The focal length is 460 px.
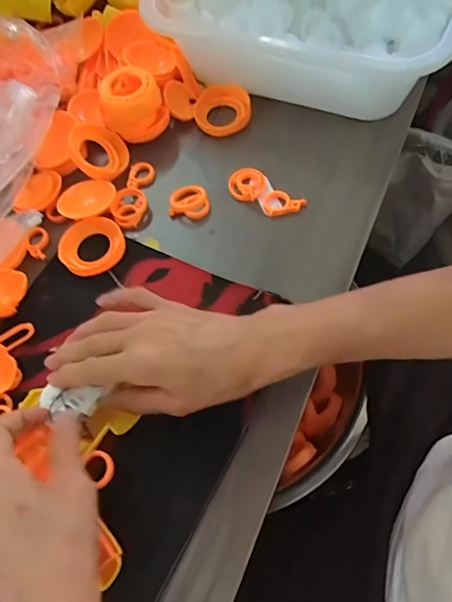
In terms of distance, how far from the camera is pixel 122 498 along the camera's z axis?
12.75 inches

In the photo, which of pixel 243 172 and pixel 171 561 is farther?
pixel 243 172

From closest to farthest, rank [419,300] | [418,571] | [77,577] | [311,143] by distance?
[77,577] → [419,300] → [418,571] → [311,143]

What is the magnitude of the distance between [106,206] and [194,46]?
17.8 cm

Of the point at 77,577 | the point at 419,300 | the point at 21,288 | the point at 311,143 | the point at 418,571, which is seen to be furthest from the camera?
the point at 311,143

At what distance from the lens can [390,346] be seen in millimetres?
305

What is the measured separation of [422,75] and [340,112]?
0.327 ft

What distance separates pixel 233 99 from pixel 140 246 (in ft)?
0.63

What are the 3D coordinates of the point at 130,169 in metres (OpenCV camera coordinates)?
(-0.096, -0.132, 0.457)

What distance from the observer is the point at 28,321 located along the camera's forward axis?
0.40 metres

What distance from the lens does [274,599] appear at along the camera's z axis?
0.42m

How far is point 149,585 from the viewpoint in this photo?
298mm

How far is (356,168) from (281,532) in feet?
1.19

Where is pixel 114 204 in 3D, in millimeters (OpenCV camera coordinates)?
(-106, -91, 430)

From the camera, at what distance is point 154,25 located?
42.6 cm

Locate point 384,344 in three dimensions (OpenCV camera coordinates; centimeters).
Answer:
(10.5, 2.9, 30.1)

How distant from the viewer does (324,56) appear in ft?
1.24

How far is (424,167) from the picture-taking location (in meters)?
0.54

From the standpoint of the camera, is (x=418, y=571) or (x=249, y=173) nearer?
(x=418, y=571)

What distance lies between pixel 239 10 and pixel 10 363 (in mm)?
373

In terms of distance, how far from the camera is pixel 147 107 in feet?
1.46

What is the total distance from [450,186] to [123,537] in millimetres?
484

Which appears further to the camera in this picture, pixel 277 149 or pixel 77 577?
pixel 277 149
